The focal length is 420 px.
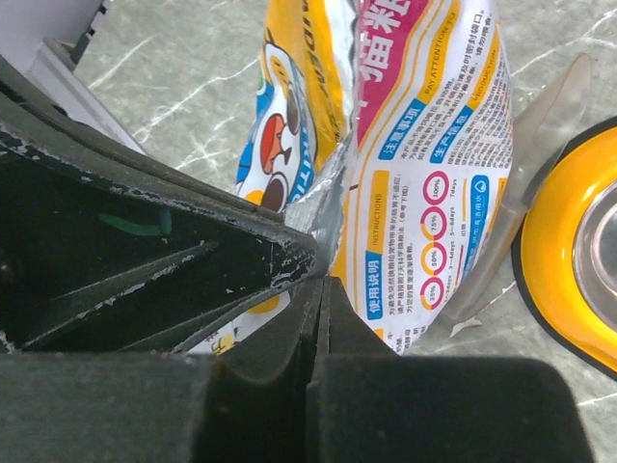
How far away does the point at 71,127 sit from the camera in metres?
0.11

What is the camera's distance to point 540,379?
1.21 inches

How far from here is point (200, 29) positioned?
0.44m

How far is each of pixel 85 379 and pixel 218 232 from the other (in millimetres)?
85

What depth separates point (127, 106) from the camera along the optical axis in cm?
48.6

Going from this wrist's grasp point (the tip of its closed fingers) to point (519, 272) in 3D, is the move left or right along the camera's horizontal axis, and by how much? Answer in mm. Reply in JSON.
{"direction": "right", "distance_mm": 178}

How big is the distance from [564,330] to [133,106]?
49.1 centimetres

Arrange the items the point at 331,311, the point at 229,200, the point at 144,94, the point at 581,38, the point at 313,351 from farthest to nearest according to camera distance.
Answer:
the point at 144,94 > the point at 581,38 > the point at 229,200 > the point at 331,311 > the point at 313,351

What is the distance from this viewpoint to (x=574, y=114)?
1.030ft

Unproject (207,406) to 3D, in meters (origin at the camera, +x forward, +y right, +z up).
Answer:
(0.034, -0.008, -0.014)

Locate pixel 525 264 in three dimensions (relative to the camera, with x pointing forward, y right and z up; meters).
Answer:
(0.342, 0.185, -0.028)

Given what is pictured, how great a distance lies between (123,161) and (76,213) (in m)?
0.02

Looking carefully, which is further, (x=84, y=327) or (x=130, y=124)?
(x=130, y=124)

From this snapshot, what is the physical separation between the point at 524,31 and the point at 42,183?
36.3 cm

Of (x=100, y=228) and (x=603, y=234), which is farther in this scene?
(x=603, y=234)

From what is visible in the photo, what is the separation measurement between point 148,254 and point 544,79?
1.127ft

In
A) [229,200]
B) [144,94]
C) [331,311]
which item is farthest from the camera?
[144,94]

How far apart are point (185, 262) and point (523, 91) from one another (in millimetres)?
328

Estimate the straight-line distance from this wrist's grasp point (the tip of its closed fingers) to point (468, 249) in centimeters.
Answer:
10.3

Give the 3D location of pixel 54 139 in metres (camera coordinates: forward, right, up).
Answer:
(0.095, -0.055, 0.020)

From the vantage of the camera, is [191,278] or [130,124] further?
[130,124]

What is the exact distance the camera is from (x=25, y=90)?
0.346ft

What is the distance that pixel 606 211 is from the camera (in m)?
0.30

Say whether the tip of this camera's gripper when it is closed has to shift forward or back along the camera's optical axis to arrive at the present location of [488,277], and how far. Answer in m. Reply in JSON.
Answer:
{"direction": "forward", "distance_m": 0.213}

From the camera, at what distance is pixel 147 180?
0.11m

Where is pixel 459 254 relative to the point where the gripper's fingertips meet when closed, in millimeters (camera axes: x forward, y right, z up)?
(63, 73, 6)

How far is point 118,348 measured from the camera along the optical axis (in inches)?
4.60
